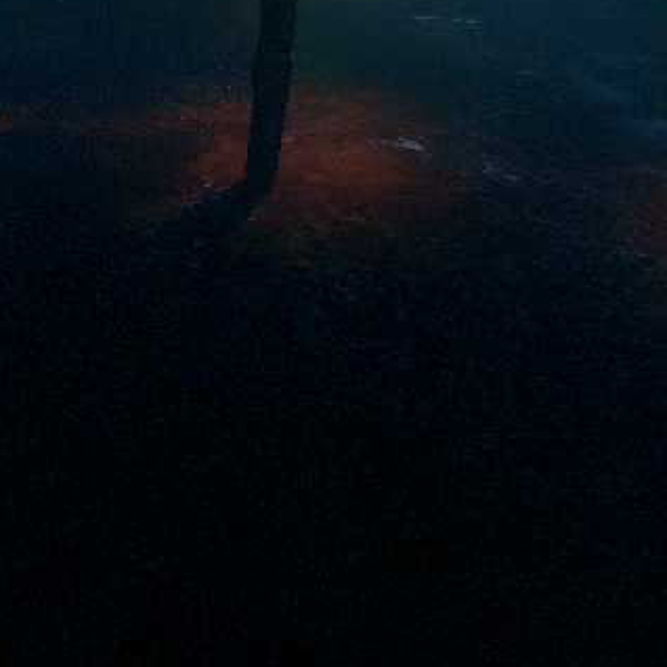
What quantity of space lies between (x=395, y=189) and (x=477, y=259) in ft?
5.84

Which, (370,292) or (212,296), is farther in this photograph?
(370,292)

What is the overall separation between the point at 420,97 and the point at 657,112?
4.32 metres

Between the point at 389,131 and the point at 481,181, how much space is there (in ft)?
6.42

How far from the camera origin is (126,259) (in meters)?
7.35

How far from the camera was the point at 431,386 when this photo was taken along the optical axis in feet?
21.3

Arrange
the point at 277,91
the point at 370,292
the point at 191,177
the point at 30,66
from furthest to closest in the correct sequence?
the point at 30,66, the point at 191,177, the point at 277,91, the point at 370,292

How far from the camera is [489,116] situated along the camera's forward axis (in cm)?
1229

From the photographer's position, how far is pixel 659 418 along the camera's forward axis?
6611 millimetres

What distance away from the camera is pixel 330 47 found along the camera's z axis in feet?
48.4

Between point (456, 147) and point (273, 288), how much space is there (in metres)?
5.14

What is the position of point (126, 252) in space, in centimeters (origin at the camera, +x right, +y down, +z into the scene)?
(-239, -92, 749)

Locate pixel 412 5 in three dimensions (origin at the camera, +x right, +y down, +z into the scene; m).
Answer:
(1.68, -7.90, 17.93)

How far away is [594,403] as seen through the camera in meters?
6.71

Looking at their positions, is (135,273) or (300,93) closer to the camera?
(135,273)

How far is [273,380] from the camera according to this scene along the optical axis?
20.2ft

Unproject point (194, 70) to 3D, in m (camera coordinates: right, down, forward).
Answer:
(-2.66, -4.79, 12.63)

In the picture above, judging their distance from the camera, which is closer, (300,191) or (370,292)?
(370,292)

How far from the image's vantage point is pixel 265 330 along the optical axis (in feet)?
21.8

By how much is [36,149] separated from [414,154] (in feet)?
17.8

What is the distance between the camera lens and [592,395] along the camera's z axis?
6.77 meters

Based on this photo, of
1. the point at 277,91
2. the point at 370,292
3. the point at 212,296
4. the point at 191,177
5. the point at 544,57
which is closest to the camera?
the point at 212,296

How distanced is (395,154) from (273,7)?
303 cm
